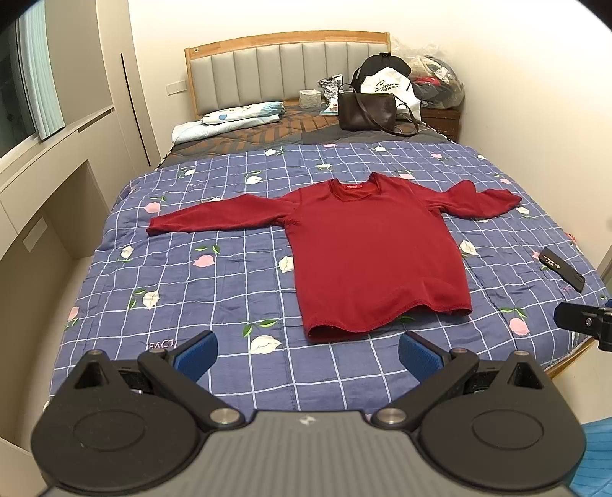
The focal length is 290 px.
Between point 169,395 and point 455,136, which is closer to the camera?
point 169,395

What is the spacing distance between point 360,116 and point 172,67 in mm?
1593

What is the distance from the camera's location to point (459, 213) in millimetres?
689

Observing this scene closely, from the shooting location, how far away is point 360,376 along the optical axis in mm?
412

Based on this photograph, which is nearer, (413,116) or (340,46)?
(413,116)

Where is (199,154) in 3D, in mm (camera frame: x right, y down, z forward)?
(-520, -527, 1195)

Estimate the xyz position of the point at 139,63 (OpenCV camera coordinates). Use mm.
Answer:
(-1345, -1605, 1503)

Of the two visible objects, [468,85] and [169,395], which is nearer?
[169,395]

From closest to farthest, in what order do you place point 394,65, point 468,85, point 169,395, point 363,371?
point 169,395 < point 363,371 < point 394,65 < point 468,85

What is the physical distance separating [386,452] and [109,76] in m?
2.118

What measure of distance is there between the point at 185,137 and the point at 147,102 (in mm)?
1000

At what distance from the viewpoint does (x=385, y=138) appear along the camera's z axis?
3.861ft

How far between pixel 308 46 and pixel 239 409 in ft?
6.728

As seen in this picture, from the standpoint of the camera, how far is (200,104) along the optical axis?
1661 mm

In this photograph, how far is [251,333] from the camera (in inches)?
18.80

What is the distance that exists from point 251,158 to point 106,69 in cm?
136.0

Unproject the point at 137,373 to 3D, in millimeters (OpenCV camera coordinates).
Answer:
(-59, 37, 80)

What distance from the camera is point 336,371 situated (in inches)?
16.61

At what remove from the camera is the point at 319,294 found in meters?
0.518

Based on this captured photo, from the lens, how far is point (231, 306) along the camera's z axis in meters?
0.524

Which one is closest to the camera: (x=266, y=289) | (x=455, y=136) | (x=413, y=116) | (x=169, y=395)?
(x=169, y=395)

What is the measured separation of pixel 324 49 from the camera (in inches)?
60.12

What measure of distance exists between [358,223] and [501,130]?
169.1 centimetres
